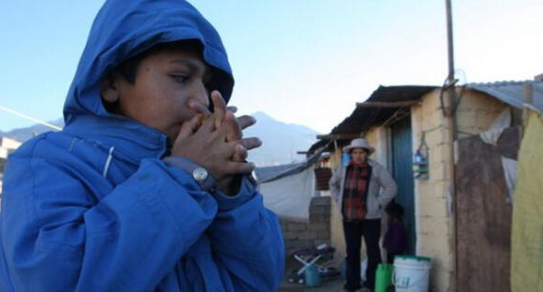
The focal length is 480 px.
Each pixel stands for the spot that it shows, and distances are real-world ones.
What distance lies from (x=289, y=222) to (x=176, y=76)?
1141cm

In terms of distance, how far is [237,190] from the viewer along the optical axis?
0.99m

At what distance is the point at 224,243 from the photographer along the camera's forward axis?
3.28 feet

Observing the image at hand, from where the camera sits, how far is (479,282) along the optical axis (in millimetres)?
5119

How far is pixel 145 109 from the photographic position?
1.05m

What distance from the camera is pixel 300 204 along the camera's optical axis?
36.2ft

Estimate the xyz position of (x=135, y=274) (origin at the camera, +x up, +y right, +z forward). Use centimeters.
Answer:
(-21, -23, 79)

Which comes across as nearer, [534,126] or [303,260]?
[534,126]

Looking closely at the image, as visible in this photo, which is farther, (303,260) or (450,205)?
(303,260)

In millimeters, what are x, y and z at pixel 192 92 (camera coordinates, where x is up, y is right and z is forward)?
(120, -176, 1069)

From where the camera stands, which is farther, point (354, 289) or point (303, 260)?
point (303, 260)

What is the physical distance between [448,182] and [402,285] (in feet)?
4.66

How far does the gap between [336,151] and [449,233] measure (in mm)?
5600

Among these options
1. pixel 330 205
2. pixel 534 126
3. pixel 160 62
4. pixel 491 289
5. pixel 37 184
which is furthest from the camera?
pixel 330 205

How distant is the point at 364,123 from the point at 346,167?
154 centimetres

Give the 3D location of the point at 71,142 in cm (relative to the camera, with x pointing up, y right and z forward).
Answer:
(1, -41, 98)

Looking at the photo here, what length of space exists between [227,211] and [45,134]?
0.42 meters

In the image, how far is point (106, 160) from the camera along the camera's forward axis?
38.1 inches

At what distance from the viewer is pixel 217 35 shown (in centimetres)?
120

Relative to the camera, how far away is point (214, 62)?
3.82 ft

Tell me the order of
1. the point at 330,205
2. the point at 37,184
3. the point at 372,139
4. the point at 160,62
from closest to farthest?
the point at 37,184 → the point at 160,62 → the point at 372,139 → the point at 330,205

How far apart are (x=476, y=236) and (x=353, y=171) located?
217 cm

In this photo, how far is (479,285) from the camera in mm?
5119
